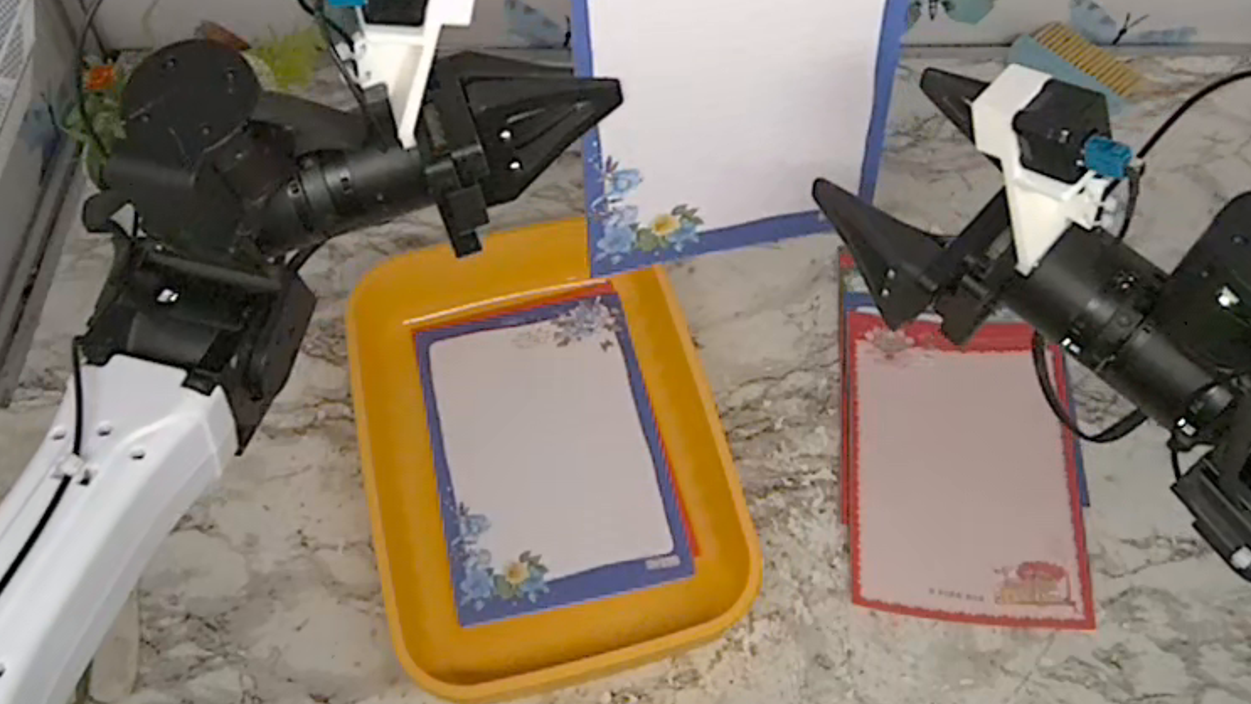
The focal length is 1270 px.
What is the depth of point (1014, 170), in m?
0.535
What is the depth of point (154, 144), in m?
0.514
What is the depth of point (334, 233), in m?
0.602
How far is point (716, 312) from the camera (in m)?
1.055
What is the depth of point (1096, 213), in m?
0.545
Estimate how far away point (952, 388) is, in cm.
99.6
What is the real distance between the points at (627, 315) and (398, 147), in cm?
48.7
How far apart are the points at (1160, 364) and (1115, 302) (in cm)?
3.2
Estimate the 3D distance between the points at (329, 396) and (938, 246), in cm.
59.2
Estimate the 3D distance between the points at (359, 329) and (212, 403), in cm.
43.0
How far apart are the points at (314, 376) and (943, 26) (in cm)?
68.0
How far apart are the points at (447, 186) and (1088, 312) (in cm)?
29.3
